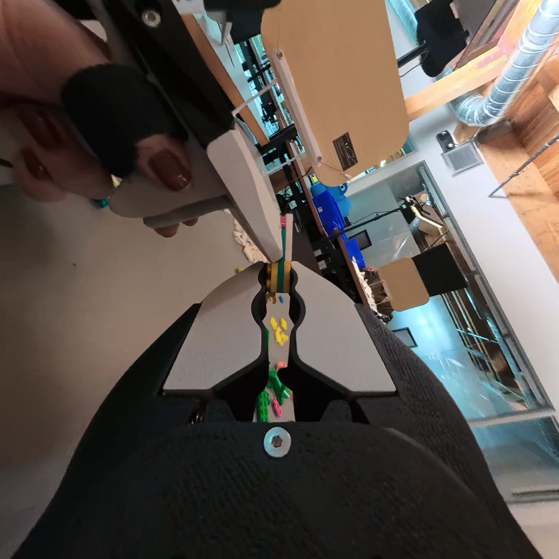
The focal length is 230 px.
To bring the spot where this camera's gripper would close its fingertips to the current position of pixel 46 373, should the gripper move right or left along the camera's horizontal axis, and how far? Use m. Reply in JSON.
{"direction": "left", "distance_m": 0.111}

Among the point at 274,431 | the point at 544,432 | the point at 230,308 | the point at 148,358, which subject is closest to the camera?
the point at 274,431

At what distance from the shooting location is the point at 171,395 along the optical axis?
6.3cm

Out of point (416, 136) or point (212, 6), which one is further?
point (416, 136)

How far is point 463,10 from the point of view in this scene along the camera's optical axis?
0.592m

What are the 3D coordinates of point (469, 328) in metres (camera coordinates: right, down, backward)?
(2.708, 0.703, -3.343)

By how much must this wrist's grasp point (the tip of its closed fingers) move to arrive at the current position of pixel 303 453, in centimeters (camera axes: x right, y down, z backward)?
(0.5, 4.4, 9.6)

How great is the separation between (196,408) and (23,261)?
13.2cm

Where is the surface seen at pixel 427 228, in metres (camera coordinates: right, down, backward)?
(1.000, -0.346, -1.587)

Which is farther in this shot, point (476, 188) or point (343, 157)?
point (476, 188)

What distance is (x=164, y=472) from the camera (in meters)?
0.045

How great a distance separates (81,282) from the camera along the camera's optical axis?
0.141 meters

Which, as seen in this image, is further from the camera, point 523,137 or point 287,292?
point 523,137

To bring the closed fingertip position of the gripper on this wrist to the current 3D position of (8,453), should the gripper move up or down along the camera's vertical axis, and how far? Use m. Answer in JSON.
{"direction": "down", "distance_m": 0.078}

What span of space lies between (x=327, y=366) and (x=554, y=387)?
456.9cm

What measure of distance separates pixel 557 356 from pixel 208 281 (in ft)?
14.710

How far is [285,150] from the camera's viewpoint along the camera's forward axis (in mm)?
2087

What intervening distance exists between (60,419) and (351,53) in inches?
25.92

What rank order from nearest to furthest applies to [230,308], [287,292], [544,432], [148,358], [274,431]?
1. [274,431]
2. [148,358]
3. [230,308]
4. [287,292]
5. [544,432]

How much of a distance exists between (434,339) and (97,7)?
13.730 feet

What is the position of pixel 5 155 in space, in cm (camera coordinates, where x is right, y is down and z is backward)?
(-11.6, -5.3, -9.9)

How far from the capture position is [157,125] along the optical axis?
3.26 inches

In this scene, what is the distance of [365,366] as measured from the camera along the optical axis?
0.070 meters

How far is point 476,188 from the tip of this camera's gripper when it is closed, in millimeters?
4428

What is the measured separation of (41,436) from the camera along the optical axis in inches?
4.07

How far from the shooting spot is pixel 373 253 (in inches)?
150.21

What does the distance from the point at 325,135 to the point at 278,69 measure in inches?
5.81
